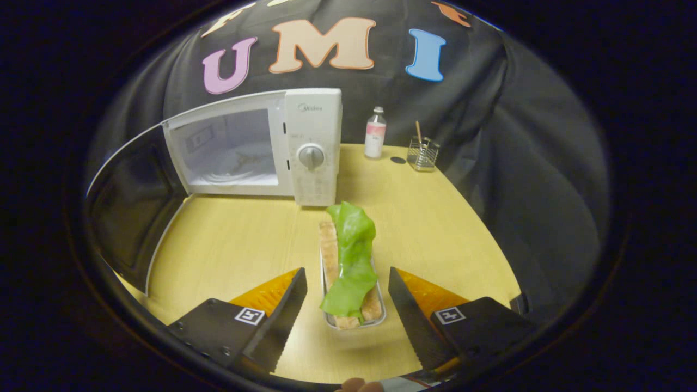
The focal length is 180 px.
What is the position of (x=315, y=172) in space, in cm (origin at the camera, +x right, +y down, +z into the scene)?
(-5.6, -5.2, 27.7)

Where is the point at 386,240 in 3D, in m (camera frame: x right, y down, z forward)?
(0.066, 0.081, 0.298)

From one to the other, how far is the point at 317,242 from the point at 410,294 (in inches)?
8.26

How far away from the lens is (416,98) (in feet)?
1.591

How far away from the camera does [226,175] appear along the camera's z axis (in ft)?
1.049

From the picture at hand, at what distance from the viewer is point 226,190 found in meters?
0.324

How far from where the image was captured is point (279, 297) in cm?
9.0

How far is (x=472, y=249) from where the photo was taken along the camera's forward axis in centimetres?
28.2

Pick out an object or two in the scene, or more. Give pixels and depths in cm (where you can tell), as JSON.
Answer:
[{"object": "small bottle", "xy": [374, 134], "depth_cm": 48.4}, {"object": "wire holder", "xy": [423, 152]}, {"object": "door", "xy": [136, 207]}, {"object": "green lettuce leaf", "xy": [353, 245]}, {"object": "small tray", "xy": [383, 315]}]

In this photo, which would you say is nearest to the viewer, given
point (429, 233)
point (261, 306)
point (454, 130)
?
point (261, 306)

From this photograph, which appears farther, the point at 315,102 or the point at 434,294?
the point at 315,102

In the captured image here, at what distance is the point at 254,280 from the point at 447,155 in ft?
2.728

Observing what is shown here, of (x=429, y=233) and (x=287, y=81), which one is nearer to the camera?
(x=429, y=233)

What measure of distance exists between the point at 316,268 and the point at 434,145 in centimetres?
49.7

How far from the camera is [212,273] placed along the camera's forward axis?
0.198 meters

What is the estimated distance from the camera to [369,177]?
457 millimetres

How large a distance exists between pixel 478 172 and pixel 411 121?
417 mm

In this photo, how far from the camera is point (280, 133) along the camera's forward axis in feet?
0.819
